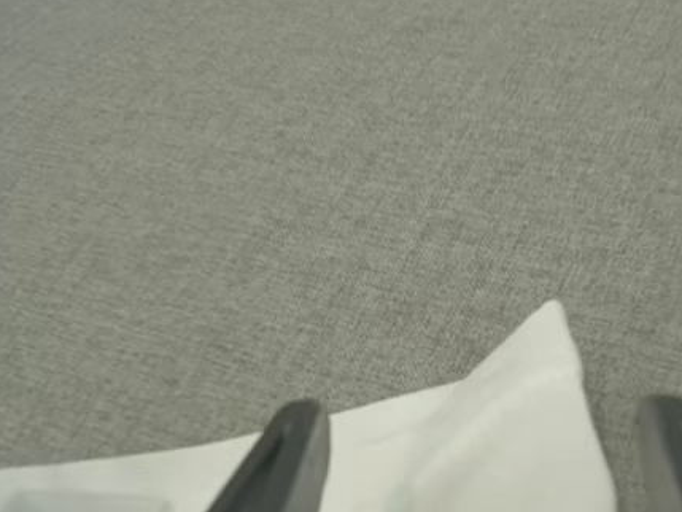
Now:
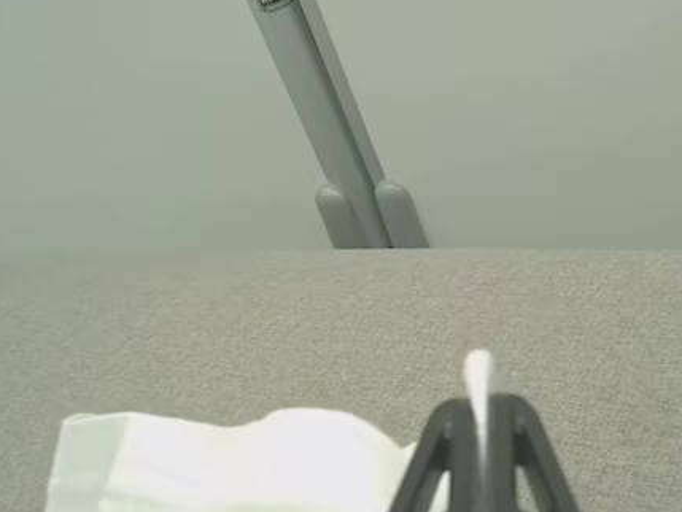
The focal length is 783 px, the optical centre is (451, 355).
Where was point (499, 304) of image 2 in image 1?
[433, 78]
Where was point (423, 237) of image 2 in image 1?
out of view
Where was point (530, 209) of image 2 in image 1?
out of view
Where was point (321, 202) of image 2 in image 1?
out of view
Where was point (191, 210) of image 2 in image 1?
out of view
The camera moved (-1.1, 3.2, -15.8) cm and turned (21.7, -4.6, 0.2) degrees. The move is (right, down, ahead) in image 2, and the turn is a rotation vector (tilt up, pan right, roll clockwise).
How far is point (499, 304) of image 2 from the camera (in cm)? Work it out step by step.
In image 1: (433, 78)
Lens distortion: small
Without the rotation = (433, 78) rotated by (-21.7, 4.6, -0.2) degrees = (495, 385)
Disparity in y = 385 - 304 = 81 px
Pixels from centre = 385 - 355 = 30 px
Depth = (focal length · move down - pixels from centre · move ahead) / disparity = (783 · 3.2 - 30 · (-15.8)) / 81 = (2505.6 - (-474)) / 81 = 2979.6 / 81 = 36.8 cm
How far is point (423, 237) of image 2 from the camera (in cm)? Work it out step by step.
In image 1: out of view, so can't triangulate
Estimated depth ≈ 79.3 cm
